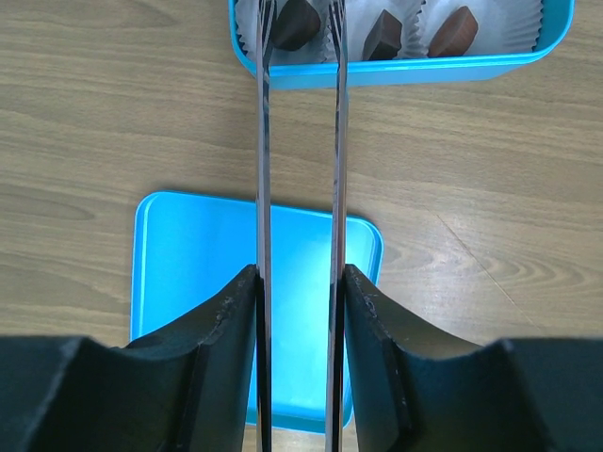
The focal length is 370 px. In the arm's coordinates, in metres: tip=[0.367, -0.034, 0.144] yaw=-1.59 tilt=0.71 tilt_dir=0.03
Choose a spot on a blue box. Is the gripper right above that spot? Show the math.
Blue box: pixel (371, 75)
Spot straight below the gripper: (307, 218)
Offset right in the picture ≈ 0.040 m
Offset up in the picture ≈ 0.094 m
Picture right, in the arm's axes = (cos(yaw), sin(yaw)) = (cos(-1.59), sin(-1.59)) = (-0.019, -1.000)
Picture up, in the arm's axes = (-sin(yaw), cos(yaw)) = (1.000, -0.019)
Move = offset right × picture right + offset up × picture up = 0.040 × (-0.019, -1.000) + 0.094 × (1.000, -0.019) = (0.093, -0.042) m
Goal = tip + move = (0.367, -0.034) + (0.093, -0.042) = (0.460, -0.076) m
Length of the move = √(0.093² + (-0.042)²) = 0.102 m
Lined up (within 0.02 m)? 0.102 ≥ 0.02, so no
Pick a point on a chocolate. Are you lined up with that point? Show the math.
Chocolate: pixel (453, 40)
Spot straight below the gripper: (307, 218)
Offset right in the picture ≈ 0.091 m
Offset up in the picture ≈ 0.116 m
Picture right, in the arm's axes = (cos(yaw), sin(yaw)) = (cos(-1.59), sin(-1.59)) = (-0.019, -1.000)
Picture up, in the arm's axes = (-sin(yaw), cos(yaw)) = (1.000, -0.019)
Move = offset right × picture right + offset up × picture up = 0.091 × (-0.019, -1.000) + 0.116 × (1.000, -0.019) = (0.114, -0.093) m
Goal = tip + move = (0.367, -0.034) + (0.114, -0.093) = (0.481, -0.127) m
Length of the move = √(0.114² + (-0.093)²) = 0.147 m
Lined up (within 0.02 m)? 0.147 ≥ 0.02, so no
